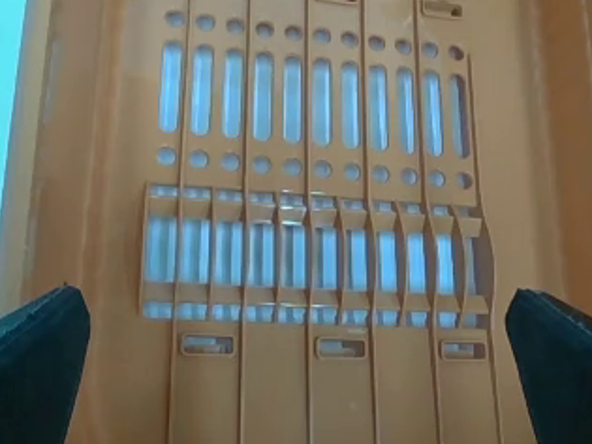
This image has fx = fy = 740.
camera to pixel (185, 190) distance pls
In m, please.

0.360 metres

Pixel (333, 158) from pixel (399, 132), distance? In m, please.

0.041 metres

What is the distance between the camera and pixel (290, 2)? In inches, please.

15.8 inches

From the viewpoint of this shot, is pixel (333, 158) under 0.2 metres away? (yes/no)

no

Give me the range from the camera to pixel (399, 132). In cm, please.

39.6 centimetres

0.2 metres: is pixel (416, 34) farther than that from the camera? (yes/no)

yes

